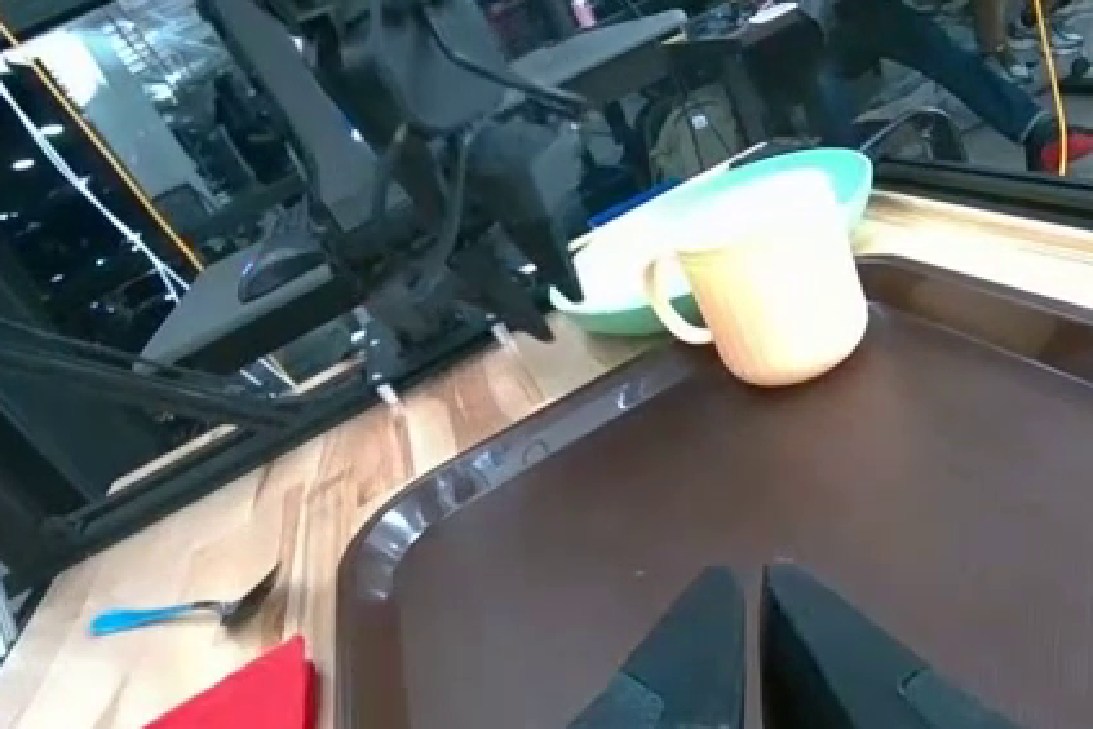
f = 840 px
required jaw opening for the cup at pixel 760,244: 11.6 cm
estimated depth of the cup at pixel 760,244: 40.6 cm
